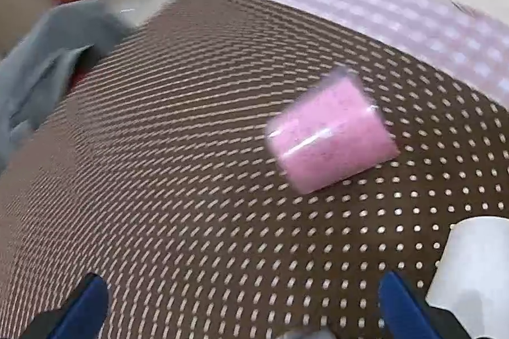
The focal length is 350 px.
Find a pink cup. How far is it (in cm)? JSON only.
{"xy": [332, 135], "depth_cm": 18.9}
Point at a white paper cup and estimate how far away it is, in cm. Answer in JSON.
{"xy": [483, 281], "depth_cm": 11.6}
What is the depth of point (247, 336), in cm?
20.5
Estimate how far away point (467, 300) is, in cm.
11.5
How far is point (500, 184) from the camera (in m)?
0.17
